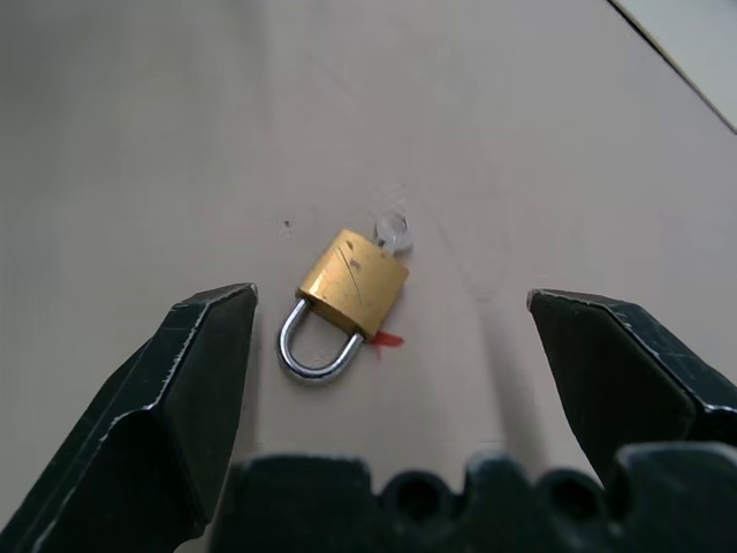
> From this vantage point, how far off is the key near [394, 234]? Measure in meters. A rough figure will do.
0.13m.
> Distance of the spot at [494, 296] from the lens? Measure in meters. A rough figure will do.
0.13m.
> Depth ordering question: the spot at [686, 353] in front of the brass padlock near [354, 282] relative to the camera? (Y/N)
Y.
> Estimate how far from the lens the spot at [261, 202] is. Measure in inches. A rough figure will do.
5in.
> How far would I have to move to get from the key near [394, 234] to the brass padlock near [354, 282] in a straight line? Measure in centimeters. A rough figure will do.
3cm.
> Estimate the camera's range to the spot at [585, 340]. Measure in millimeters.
80mm.
